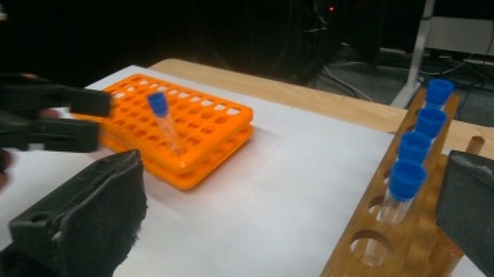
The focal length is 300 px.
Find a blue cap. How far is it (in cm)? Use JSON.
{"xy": [409, 172], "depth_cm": 15.6}
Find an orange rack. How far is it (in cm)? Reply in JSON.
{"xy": [211, 119], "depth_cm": 35.3}
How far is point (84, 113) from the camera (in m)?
0.287
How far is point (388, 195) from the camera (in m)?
0.164
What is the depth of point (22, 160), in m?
0.408
